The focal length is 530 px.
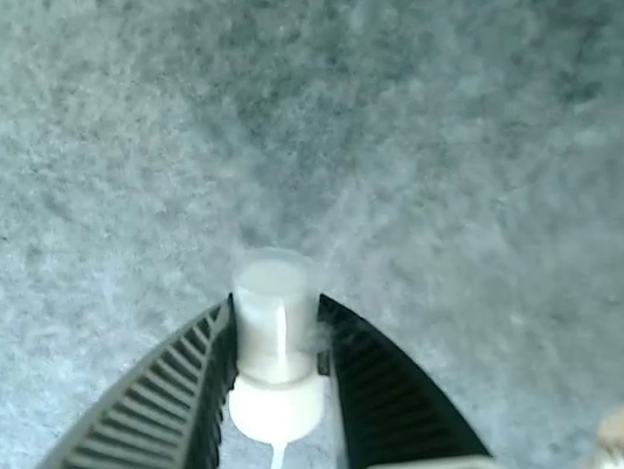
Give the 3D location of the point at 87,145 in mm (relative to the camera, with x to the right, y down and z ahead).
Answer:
(-68, -27, 160)

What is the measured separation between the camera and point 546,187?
157 mm

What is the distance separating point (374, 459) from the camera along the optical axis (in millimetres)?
83

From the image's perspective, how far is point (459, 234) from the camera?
16.6 cm

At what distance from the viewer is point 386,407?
95mm

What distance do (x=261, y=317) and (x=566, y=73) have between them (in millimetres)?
104

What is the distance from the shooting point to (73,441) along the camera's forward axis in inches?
3.34

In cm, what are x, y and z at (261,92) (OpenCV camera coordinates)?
(-1.4, -4.0, 15.1)

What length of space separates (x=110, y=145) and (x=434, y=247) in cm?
10.4

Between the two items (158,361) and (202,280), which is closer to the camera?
(158,361)

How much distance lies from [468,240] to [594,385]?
6.9cm

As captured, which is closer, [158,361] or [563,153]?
[158,361]

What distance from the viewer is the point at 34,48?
0.151 m

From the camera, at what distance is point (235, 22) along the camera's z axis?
14.6cm

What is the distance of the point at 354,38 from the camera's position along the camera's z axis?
0.475 ft

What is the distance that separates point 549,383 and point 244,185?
0.123 metres

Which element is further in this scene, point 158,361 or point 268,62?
point 268,62

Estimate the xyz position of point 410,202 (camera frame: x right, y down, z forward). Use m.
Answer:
(0.030, -0.010, 0.162)

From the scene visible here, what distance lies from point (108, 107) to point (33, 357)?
97 mm

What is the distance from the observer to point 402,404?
95mm

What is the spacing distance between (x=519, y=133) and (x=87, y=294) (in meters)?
0.145
